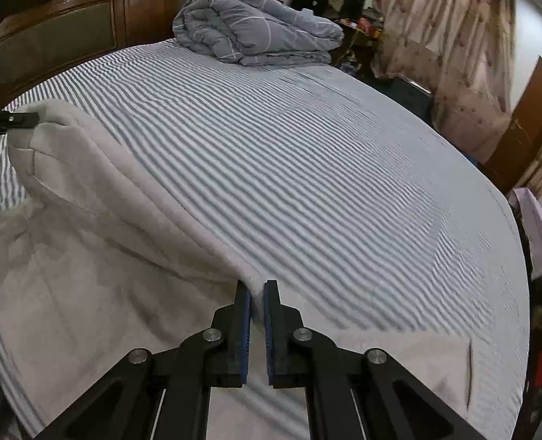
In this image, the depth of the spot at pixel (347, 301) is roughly 11.5 in.
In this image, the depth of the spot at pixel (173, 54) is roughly 29.2 in.
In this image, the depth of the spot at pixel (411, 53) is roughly 79.8 in.
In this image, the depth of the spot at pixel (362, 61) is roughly 95.6 in.
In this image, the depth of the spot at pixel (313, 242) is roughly 13.3 in.
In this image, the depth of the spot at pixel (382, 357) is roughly 2.5 in.
